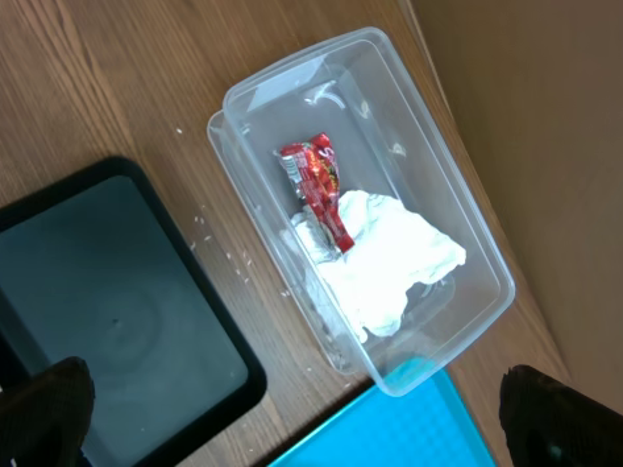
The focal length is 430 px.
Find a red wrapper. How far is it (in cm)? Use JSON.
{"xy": [307, 157], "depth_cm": 47.1}
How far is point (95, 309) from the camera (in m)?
0.404
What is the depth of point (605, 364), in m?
0.538
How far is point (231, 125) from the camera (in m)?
0.366
